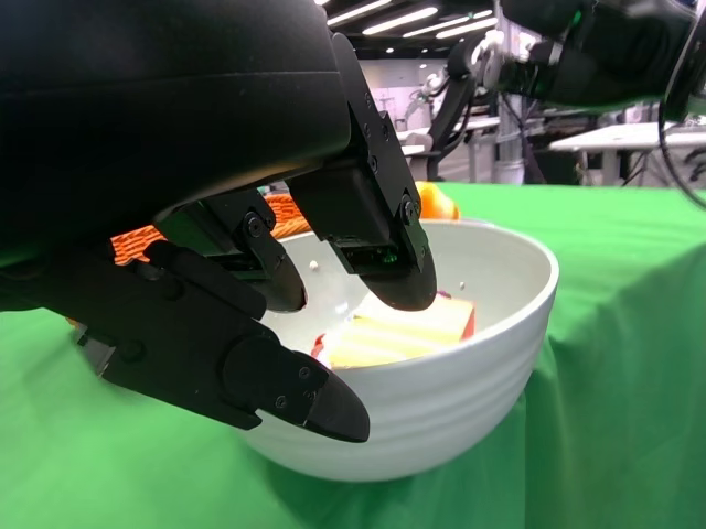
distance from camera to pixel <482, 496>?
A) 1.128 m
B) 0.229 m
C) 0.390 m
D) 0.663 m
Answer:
B
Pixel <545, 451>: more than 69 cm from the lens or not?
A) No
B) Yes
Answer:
A
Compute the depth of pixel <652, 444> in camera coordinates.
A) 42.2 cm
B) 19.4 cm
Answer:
A
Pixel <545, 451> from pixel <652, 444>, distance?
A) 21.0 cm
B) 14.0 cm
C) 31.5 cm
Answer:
A
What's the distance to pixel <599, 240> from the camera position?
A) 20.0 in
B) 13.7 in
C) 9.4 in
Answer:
A
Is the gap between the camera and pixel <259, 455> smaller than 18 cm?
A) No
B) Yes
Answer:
A
